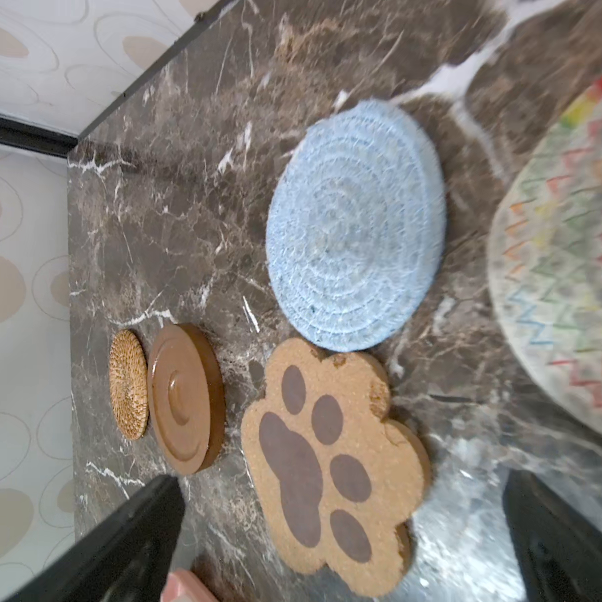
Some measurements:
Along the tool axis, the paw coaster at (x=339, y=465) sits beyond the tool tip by 50 mm.
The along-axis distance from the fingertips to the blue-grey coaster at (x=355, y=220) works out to 91 mm.
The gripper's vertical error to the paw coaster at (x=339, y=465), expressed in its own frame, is 53 mm down.
